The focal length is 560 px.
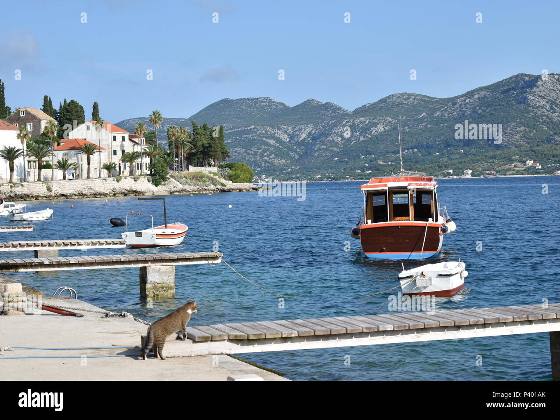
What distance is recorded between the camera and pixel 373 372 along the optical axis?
12649 millimetres

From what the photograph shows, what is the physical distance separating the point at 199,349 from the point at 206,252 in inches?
496

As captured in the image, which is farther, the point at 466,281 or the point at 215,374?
the point at 466,281

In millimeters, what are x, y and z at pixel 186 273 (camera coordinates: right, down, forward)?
(-4533, 3055, 27188)

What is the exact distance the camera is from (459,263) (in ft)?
72.6

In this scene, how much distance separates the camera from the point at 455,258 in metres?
32.5

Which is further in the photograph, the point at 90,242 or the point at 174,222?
the point at 174,222

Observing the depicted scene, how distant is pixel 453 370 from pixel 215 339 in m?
6.10

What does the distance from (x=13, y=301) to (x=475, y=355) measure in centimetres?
1141

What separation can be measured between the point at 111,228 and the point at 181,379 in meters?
49.1

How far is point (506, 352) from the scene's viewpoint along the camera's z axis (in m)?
14.2

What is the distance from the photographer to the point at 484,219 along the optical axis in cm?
6364

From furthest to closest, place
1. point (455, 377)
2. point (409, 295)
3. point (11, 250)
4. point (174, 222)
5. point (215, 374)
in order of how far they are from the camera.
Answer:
point (174, 222)
point (11, 250)
point (409, 295)
point (455, 377)
point (215, 374)

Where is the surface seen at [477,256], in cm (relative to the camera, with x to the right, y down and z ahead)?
(1169, 275, 3321)

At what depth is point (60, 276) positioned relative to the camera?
83.0ft

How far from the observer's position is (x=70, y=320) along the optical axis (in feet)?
42.2

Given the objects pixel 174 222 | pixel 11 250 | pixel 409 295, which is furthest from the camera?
pixel 174 222

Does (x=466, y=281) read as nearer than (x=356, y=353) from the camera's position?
No

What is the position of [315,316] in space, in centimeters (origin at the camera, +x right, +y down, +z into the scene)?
(113, 344, 1801)

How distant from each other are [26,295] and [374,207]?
2026 cm

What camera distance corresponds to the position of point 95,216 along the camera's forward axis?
70.0 meters

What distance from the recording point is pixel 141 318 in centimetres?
1720

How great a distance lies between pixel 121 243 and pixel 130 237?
627 centimetres
